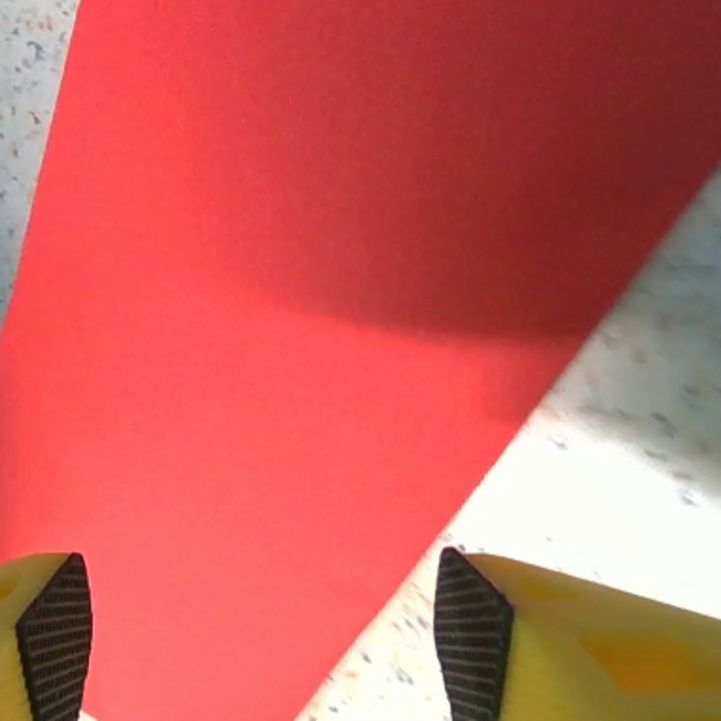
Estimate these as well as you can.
Question: wrist camera: gripper needs up or down to point at the red sheet seen at (394, 103)?
Answer: up

Question: How far ahead, along the approach direction, is the red sheet seen at (394, 103) from the gripper fingers? Use inches. Just the number.
Answer: 2.0

Question: Say whether the arm needs to shift left or right to align with the red sheet seen at (394, 103).
Answer: right

